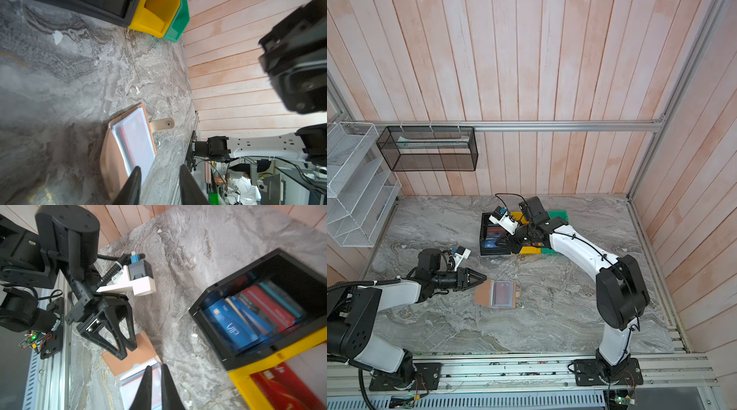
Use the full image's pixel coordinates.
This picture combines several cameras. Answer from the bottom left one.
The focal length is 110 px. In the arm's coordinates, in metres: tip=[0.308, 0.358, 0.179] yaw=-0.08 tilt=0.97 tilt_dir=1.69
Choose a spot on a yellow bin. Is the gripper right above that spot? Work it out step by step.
Yellow bin: pixel (247, 384)
Spot straight below the gripper: (177, 369)
Offset right in the image ≈ 0.105 m
Offset up in the image ≈ -0.019 m
Image right, in the arm's axes = (cos(yaw), sin(yaw)) = (cos(-0.08), sin(-0.08)) = (0.997, -0.080)
Image up, in the arm's axes = (-sin(yaw), cos(yaw)) = (0.080, 0.997)
Move = offset right * image right + offset up * image up = 0.105 * (0.997, -0.080) + (-0.019) * (0.080, 0.997) = (0.103, -0.027) m
Goal = tip + move = (0.308, 0.358) + (0.103, -0.027) = (0.411, 0.331) m
Distance to move = sqrt(0.103^2 + (-0.027)^2) = 0.106 m
Lined up (within 0.02 m)? 0.106 >= 0.02, so no
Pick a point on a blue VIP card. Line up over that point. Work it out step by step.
Blue VIP card: pixel (231, 327)
Spot straight below the gripper: (177, 369)
Offset right in the image ≈ 0.113 m
Offset up in the image ≈ 0.067 m
Image right, in the arm's axes = (cos(yaw), sin(yaw)) = (cos(-0.08), sin(-0.08)) = (0.997, -0.080)
Image up, in the arm's axes = (-sin(yaw), cos(yaw)) = (0.080, 0.997)
Move = offset right * image right + offset up * image up = 0.113 * (0.997, -0.080) + 0.067 * (0.080, 0.997) = (0.118, 0.058) m
Goal = tip + move = (0.308, 0.358) + (0.118, 0.058) = (0.426, 0.416) m
Distance to move = sqrt(0.118^2 + 0.058^2) = 0.131 m
Lined up before moving (within 0.02 m)? 0.131 >= 0.02, so no
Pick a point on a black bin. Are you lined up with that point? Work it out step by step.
Black bin: pixel (199, 308)
Spot straight below the gripper: (177, 369)
Offset right in the image ≈ 0.058 m
Offset up in the image ≈ 0.100 m
Image right, in the arm's axes = (cos(yaw), sin(yaw)) = (cos(-0.08), sin(-0.08)) = (0.997, -0.080)
Image up, in the arm's axes = (-sin(yaw), cos(yaw)) = (0.080, 0.997)
Move = offset right * image right + offset up * image up = 0.058 * (0.997, -0.080) + 0.100 * (0.080, 0.997) = (0.066, 0.095) m
Goal = tip + move = (0.308, 0.358) + (0.066, 0.095) = (0.374, 0.453) m
Distance to move = sqrt(0.066^2 + 0.095^2) = 0.116 m
Lined up (within 0.02 m)? 0.116 >= 0.02, so no
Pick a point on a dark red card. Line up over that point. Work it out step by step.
Dark red card: pixel (268, 306)
Spot straight below the gripper: (177, 369)
Offset right in the image ≈ 0.185 m
Offset up in the image ≈ 0.098 m
Image right, in the arm's axes = (cos(yaw), sin(yaw)) = (cos(-0.08), sin(-0.08)) = (0.997, -0.080)
Image up, in the arm's axes = (-sin(yaw), cos(yaw)) = (0.080, 0.997)
Move = offset right * image right + offset up * image up = 0.185 * (0.997, -0.080) + 0.098 * (0.080, 0.997) = (0.192, 0.083) m
Goal = tip + move = (0.308, 0.358) + (0.192, 0.083) = (0.500, 0.441) m
Distance to move = sqrt(0.192^2 + 0.083^2) = 0.209 m
Lined up before moving (within 0.02 m)? 0.209 >= 0.02, so no
